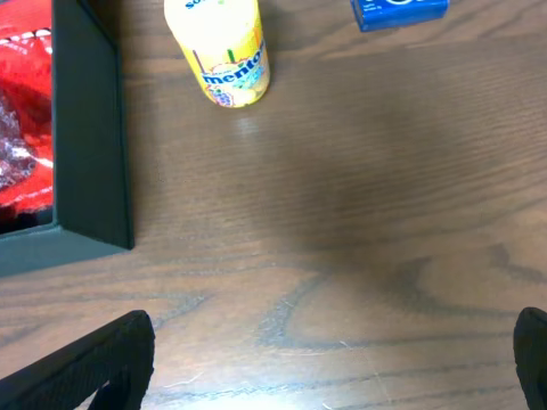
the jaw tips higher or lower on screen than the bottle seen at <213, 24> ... lower
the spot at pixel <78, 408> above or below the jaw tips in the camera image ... below
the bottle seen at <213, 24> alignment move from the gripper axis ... left 0.069 meters / up 0.077 meters
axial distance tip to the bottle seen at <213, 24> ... 0.168 meters
